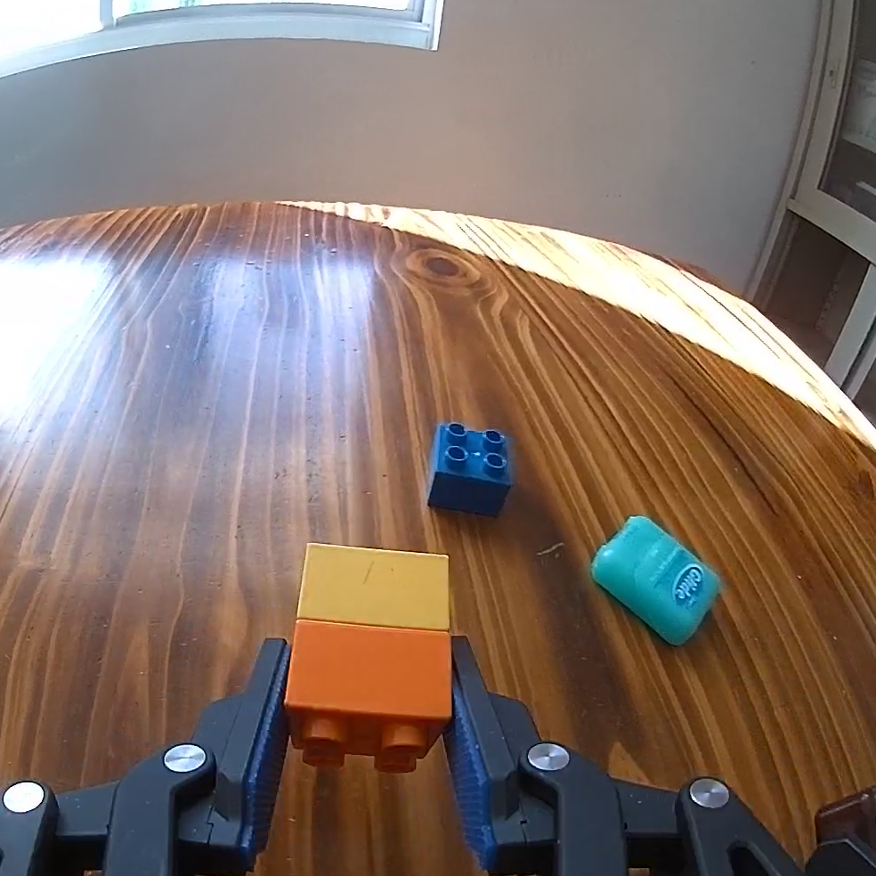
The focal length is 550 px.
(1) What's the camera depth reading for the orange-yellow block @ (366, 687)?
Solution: approx. 9.7 cm
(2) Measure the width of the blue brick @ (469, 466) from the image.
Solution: approx. 3.4 cm
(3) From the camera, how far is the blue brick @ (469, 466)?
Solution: approx. 21.4 cm
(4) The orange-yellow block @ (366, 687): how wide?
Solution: approx. 3.0 cm
